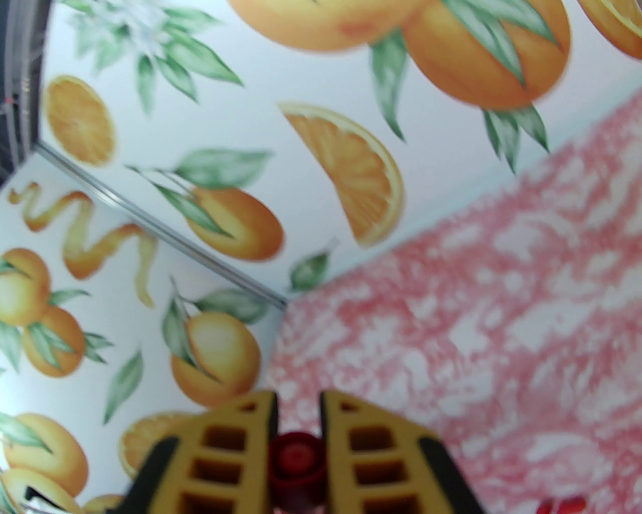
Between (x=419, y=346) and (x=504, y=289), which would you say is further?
(x=419, y=346)

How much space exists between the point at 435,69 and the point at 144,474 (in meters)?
0.511

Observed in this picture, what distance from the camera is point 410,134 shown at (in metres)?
0.503

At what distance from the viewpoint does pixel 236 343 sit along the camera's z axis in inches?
35.97

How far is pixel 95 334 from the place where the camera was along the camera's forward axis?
2.265 ft

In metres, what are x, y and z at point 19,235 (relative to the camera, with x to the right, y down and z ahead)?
(-0.757, -0.019, 0.638)

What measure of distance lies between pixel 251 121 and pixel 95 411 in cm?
75.2

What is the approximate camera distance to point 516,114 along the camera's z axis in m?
0.403

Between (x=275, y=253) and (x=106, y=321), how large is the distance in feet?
1.580

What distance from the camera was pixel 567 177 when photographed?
35.7 centimetres

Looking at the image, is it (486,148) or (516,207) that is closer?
(516,207)

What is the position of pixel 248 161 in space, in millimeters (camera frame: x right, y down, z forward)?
(-104, -159, 640)

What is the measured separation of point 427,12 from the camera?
339mm

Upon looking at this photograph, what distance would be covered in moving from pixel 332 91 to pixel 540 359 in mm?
473

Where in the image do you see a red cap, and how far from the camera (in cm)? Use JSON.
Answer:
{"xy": [296, 460], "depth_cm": 6.2}

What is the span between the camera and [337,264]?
82.0cm

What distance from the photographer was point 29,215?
671 millimetres

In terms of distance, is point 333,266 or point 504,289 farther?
point 333,266
